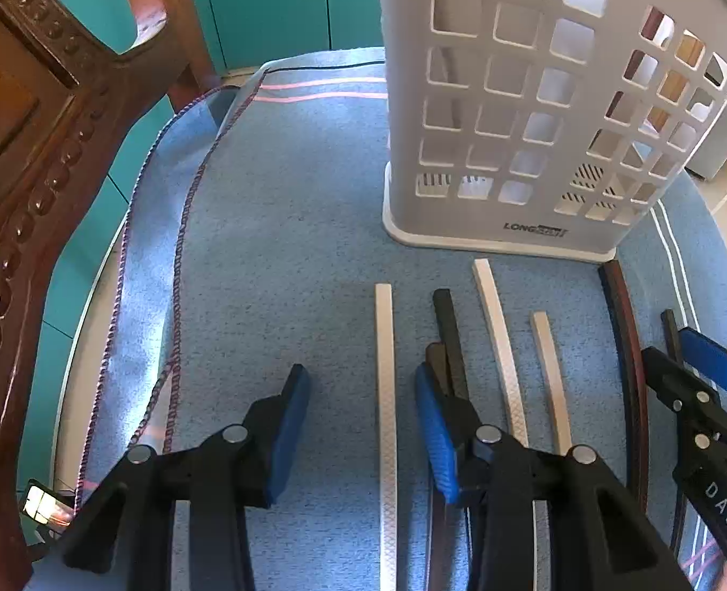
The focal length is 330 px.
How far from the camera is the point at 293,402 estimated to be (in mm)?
98

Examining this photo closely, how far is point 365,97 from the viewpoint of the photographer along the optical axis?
0.20 m

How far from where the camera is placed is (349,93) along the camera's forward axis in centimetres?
19.6

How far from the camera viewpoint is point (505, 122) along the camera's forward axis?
9.1 cm

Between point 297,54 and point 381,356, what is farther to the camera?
point 297,54

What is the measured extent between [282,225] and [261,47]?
48.47 inches

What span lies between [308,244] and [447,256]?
0.214 ft

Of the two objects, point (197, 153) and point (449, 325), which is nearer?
point (449, 325)

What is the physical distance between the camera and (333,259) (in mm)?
147

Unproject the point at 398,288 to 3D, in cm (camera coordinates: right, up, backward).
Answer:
(1.5, 0.3, -14.3)

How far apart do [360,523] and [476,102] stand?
0.15 m

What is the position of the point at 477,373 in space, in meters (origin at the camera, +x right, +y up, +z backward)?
(0.047, -0.032, -0.126)

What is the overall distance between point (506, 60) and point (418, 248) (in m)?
0.10

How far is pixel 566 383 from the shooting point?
121mm

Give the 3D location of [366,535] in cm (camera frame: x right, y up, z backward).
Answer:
(0.1, -8.8, -9.8)

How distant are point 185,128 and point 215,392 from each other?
0.18 m

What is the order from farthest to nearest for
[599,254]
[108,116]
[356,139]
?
[356,139], [599,254], [108,116]

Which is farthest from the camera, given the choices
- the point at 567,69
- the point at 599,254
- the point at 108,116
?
the point at 599,254

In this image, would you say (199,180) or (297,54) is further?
(297,54)

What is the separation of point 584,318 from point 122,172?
0.93 metres

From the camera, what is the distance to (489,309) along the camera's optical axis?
0.14m

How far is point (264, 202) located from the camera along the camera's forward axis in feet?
0.51

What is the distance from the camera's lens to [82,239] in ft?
1.78
